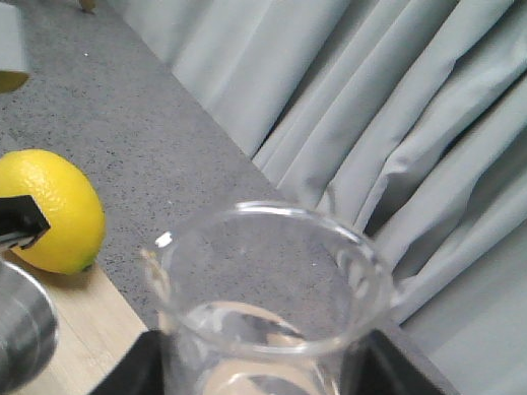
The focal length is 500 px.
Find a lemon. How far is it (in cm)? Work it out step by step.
Position in the image: (39, 173)
Endpoints: (17, 151), (80, 270)
Size in the image = sqrt((80 - 17)**2 + (270 - 151)**2) = 135 px
Actual size ~ 8.3 cm
Distance from the camera = focal length * actual size / size in the image = 500 * 8.3 / 135 = 30.7 cm
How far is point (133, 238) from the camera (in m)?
0.43
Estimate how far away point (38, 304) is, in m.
0.14
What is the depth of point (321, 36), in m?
0.60
